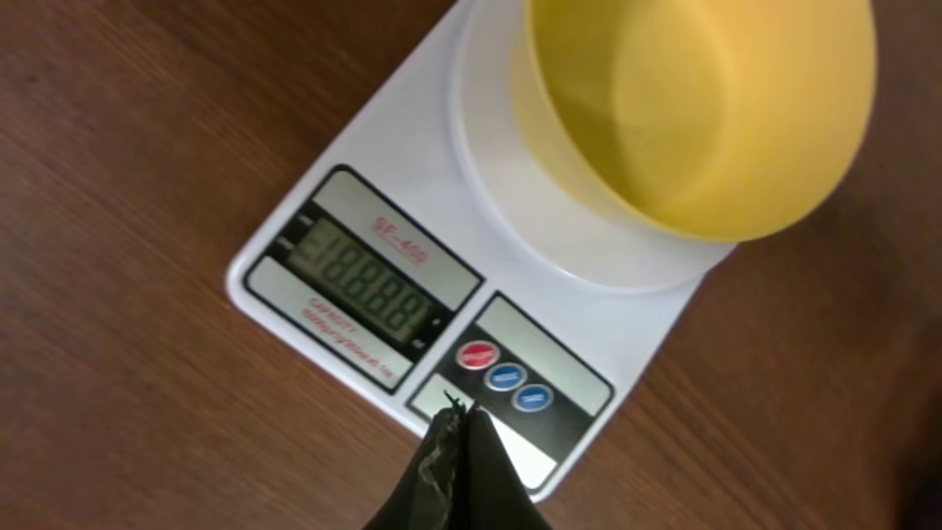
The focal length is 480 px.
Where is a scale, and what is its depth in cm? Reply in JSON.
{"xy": [433, 273], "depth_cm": 17.7}
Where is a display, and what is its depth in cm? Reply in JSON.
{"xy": [328, 258], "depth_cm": 16.9}
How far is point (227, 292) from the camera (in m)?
0.176
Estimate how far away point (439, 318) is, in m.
0.179
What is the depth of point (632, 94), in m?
0.179
